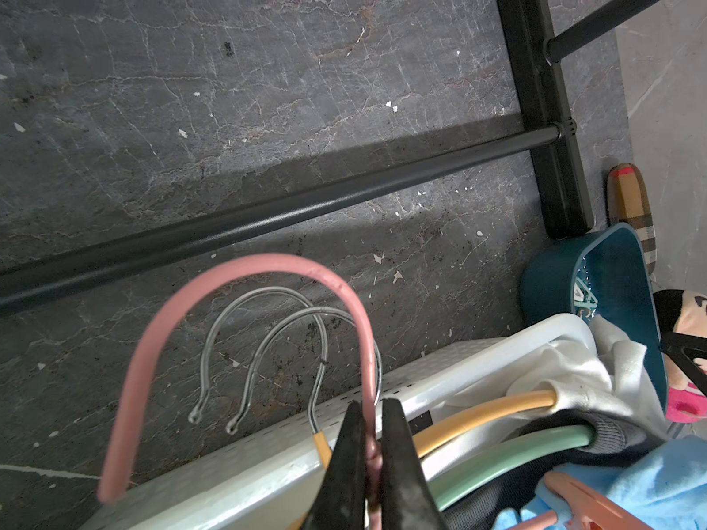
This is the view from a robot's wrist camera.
Q: What's the depth of the spot at 23,81 in this frame, in cm?
A: 16.5 centimetres
Q: What's the depth of the spot at 241,195 in this frame, in cm?
A: 20.8 centimetres
Q: What's the depth of the spot at 280,31 in this frame, in cm?
A: 21.8 centimetres
Q: What's the depth of the spot at 488,100 in this frame, in cm?
A: 30.8 centimetres
Q: What's the depth of the spot at 461,141 in this frame, in cm?
A: 29.0 centimetres
